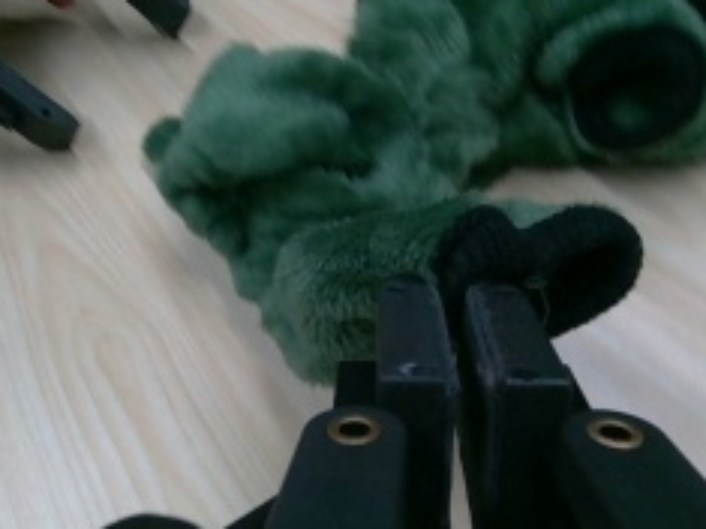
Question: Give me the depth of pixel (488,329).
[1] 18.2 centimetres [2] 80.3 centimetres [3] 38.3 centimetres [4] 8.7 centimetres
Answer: [4] 8.7 centimetres

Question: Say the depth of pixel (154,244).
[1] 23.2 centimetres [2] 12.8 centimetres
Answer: [1] 23.2 centimetres

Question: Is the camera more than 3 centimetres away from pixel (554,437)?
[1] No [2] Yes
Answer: [2] Yes

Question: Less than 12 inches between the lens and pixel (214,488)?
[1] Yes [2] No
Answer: [1] Yes

